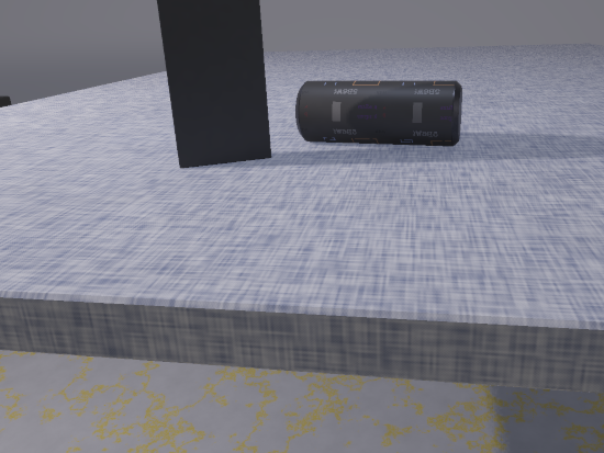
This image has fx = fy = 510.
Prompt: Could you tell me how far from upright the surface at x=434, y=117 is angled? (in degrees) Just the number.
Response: 3

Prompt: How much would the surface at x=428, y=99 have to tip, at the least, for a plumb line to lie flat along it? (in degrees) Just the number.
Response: 35

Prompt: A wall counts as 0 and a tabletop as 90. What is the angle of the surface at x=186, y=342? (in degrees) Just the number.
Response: 0

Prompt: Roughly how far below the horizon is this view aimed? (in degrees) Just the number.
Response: 22

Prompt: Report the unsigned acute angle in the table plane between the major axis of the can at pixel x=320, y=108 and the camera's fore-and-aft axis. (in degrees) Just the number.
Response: 69

